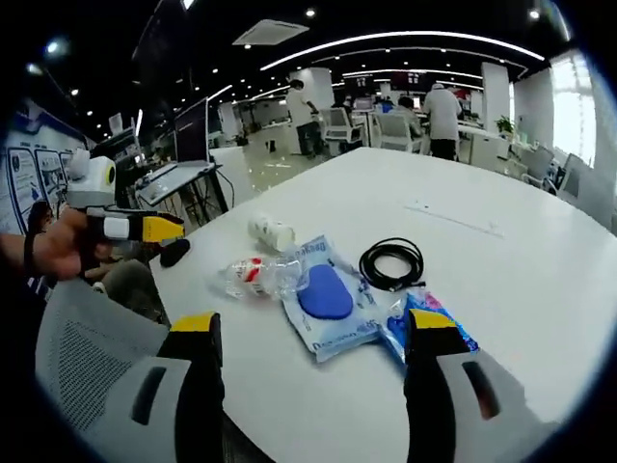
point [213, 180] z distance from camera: 81 cm.
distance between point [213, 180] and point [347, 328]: 82 cm.
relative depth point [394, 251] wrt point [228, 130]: -486 cm.
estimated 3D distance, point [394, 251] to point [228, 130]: 627 cm.
